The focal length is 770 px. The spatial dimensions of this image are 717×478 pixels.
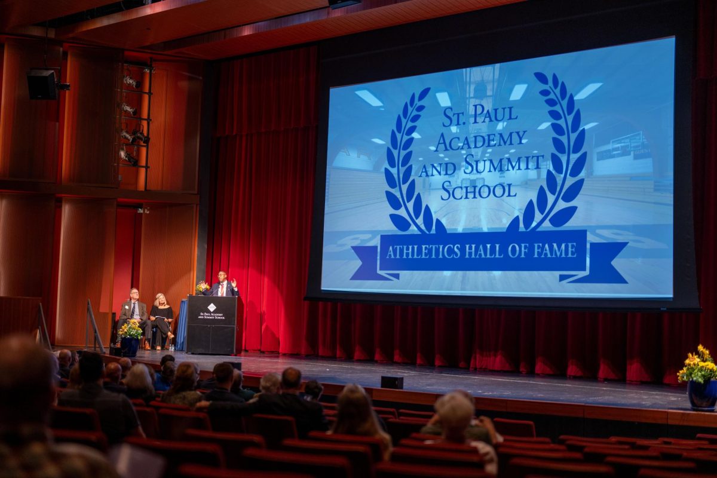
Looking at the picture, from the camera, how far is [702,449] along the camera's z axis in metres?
3.97

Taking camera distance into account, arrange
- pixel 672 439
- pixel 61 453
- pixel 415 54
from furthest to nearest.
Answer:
pixel 415 54 → pixel 672 439 → pixel 61 453

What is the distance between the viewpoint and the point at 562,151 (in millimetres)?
8648

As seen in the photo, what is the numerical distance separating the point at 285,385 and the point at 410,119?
6389mm

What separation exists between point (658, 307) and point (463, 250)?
2362 mm

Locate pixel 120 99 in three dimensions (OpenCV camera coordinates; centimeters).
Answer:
(-392, -230, 1267)

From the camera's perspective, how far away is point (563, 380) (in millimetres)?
8617

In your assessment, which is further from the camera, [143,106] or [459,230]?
[143,106]

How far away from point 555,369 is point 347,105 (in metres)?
4.48

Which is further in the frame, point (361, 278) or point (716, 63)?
point (361, 278)

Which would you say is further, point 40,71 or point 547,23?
point 40,71

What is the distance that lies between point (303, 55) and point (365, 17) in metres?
1.91

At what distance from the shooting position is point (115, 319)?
475 inches

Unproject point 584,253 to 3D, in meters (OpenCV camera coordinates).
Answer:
(2.44, 0.16, 8.29)

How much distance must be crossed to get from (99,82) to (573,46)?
306 inches

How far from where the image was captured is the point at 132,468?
142cm

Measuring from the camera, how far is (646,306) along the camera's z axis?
25.6ft

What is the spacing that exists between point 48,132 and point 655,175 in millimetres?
9168

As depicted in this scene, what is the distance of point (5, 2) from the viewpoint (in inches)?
420

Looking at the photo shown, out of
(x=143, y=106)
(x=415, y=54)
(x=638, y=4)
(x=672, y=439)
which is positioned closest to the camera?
(x=672, y=439)

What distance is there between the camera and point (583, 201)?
843 centimetres

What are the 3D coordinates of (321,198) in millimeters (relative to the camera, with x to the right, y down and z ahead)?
(-521, -571, 10711)

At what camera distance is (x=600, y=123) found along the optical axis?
8406mm
